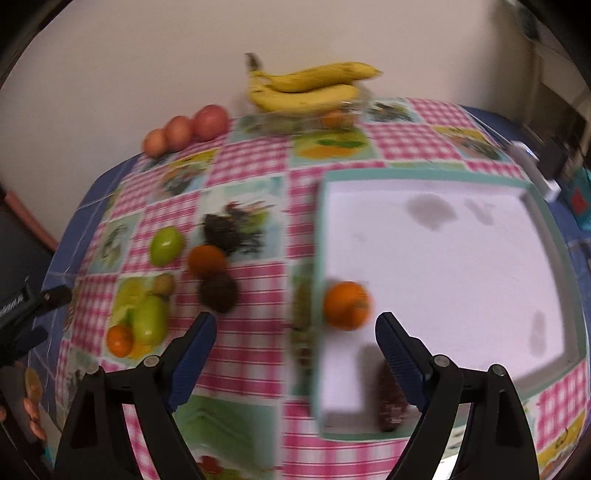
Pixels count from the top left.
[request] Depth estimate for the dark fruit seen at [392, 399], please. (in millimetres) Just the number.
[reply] 112
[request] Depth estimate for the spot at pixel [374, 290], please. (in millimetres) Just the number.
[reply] 175
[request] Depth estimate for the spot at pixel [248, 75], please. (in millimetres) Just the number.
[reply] 350
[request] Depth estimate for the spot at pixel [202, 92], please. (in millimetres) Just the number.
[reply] 372
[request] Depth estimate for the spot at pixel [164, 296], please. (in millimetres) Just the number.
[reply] 205
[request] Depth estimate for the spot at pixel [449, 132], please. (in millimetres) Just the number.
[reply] 278
